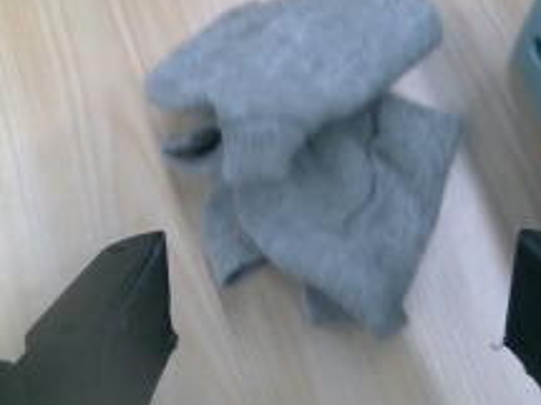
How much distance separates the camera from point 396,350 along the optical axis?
17.1cm

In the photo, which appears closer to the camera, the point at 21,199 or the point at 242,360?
the point at 242,360

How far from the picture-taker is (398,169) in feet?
0.567

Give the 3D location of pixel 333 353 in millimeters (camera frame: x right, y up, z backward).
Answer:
(21, -49, -174)

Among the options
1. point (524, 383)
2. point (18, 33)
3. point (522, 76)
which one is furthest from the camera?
point (18, 33)

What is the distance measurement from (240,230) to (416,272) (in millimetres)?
60

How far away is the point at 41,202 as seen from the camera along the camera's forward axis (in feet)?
0.666

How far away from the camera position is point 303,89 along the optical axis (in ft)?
0.549

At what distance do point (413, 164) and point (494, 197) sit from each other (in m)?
0.031

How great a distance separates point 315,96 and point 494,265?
79mm

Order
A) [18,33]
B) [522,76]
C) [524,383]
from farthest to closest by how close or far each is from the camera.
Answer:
[18,33] > [522,76] > [524,383]

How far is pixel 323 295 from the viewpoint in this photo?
17.8cm

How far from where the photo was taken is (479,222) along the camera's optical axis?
177mm

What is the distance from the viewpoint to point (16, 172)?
0.681 feet

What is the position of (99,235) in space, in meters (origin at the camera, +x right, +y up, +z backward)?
(-0.061, -0.012, -0.197)

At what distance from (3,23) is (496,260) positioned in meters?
0.207

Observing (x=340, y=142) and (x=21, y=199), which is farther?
(x=21, y=199)

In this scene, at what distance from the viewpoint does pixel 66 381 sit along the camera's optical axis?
0.068 meters

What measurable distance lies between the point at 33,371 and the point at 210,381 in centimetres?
11.7

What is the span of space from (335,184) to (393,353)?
5.7 cm

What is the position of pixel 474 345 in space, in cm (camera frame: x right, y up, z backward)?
(6.5, -4.5, -16.8)

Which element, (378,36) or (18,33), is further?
(18,33)

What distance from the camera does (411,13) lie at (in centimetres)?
17.3
